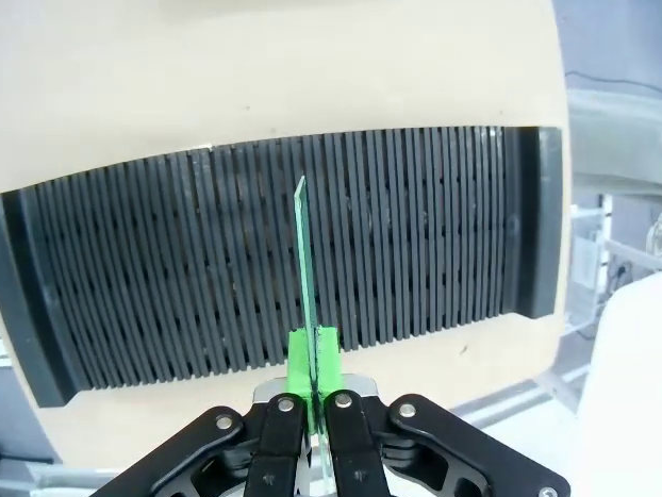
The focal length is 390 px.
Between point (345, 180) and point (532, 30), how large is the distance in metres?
0.26

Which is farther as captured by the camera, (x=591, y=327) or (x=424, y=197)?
(x=591, y=327)

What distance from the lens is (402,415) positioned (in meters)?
0.10

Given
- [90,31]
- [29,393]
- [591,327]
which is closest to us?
[90,31]

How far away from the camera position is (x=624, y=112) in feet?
4.65

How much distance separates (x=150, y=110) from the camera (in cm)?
25.5

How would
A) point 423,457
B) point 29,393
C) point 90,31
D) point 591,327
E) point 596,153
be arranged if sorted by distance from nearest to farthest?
point 423,457
point 90,31
point 29,393
point 596,153
point 591,327

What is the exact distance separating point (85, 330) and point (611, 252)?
74.46 inches

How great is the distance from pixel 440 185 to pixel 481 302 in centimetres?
11.8

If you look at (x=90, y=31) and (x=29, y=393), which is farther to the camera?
(x=29, y=393)

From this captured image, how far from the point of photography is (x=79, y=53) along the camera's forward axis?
0.751ft

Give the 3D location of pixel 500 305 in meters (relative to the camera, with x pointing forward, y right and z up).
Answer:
(0.344, 0.163, -0.055)

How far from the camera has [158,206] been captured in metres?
0.25

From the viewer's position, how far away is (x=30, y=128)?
232 millimetres

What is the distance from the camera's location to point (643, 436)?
0.59 metres

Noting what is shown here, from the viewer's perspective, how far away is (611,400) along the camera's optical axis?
0.49m

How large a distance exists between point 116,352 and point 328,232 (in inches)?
7.72

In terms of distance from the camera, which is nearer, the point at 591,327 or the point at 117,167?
the point at 117,167

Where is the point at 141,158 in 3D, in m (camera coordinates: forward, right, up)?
(0.262, -0.144, 0.069)

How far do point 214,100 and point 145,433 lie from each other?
0.30 m

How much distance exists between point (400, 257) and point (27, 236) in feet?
0.97

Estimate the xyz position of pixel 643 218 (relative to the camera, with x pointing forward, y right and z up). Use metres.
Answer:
(1.598, 1.692, 0.170)

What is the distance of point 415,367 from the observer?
360mm
